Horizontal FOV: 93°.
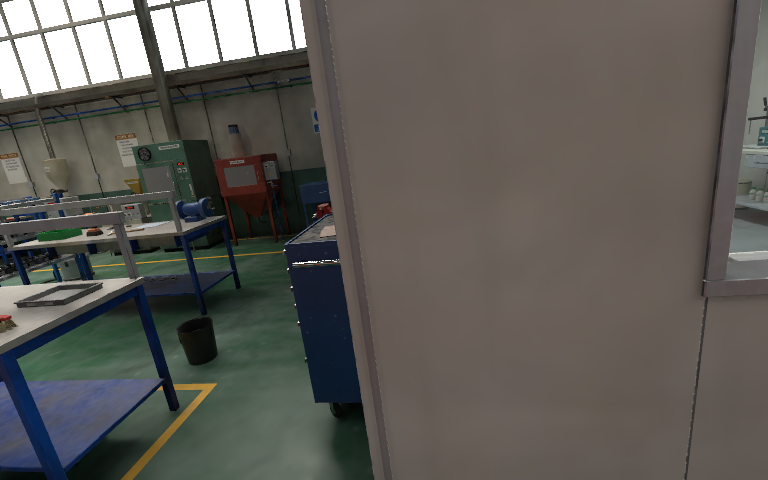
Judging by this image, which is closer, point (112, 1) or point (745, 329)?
point (745, 329)

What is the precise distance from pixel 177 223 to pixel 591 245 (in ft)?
10.905

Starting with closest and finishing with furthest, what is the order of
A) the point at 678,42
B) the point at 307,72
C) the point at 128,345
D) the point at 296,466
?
the point at 678,42, the point at 296,466, the point at 128,345, the point at 307,72

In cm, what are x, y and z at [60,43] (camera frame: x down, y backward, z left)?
(-332.4, -615.0, 547.3)

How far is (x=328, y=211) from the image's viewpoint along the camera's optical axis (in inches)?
111.67

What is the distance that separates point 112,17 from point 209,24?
1647 mm

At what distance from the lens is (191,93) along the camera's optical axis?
6089mm

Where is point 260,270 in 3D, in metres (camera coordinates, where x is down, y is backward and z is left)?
(0.385, -4.593, 1.561)

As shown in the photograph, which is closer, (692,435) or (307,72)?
(692,435)

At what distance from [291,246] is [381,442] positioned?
0.959 metres

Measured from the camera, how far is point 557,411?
32.61 inches

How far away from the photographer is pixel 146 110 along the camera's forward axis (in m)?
6.273

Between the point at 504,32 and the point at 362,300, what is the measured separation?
59.1 centimetres

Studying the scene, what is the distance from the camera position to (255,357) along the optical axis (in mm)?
2588

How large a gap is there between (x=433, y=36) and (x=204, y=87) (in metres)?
6.557

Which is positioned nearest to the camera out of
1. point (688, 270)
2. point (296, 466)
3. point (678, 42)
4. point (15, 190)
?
point (678, 42)

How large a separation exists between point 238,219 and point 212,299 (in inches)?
121.13

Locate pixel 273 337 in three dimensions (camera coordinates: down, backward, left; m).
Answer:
(0.763, -2.843, 0.864)

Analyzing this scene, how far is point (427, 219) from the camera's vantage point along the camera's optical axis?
74.9cm

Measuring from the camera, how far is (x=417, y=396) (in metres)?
0.867

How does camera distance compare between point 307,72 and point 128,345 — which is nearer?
point 128,345

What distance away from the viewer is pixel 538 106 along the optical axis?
66.5 cm

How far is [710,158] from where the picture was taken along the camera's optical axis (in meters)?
0.651
